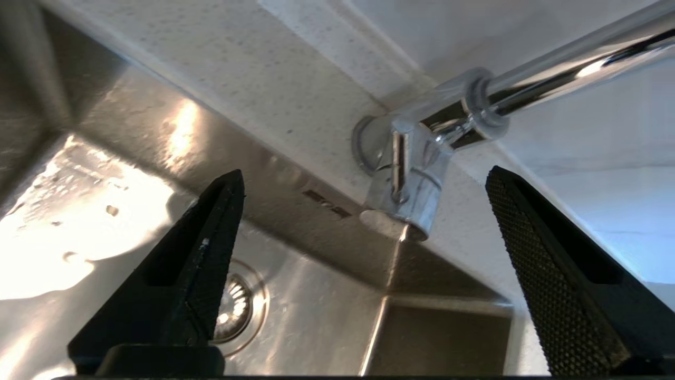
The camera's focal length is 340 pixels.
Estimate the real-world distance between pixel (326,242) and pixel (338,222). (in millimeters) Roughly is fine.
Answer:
87 mm
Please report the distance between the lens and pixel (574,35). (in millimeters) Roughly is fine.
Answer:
203 mm
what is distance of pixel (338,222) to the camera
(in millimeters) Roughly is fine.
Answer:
337 mm
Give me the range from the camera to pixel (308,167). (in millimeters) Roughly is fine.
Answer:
256 mm
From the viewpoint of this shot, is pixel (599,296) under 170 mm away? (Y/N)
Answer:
Y
